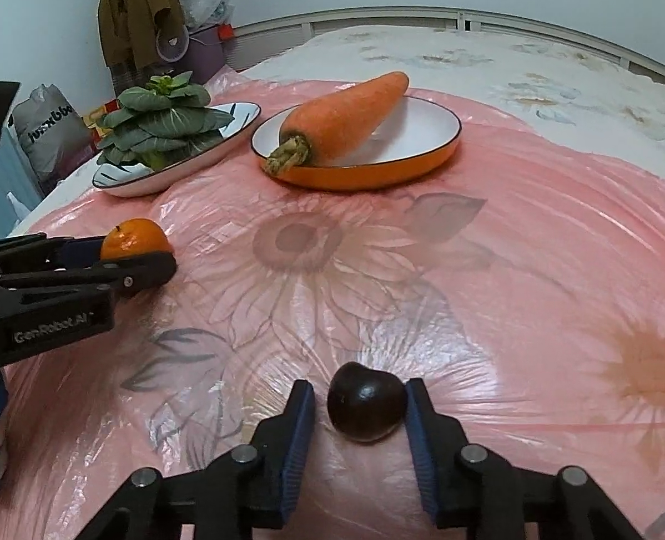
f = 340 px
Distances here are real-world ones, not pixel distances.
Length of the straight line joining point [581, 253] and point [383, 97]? 199 millimeters
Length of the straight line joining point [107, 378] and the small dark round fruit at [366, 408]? 129 millimeters
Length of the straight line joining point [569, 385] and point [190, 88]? 350 millimeters
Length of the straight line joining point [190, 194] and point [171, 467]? 195 millimeters
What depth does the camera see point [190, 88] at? 265 millimeters
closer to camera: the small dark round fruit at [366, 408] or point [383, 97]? the small dark round fruit at [366, 408]
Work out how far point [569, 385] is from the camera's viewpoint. 104 millimeters
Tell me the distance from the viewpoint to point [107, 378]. 136 millimeters
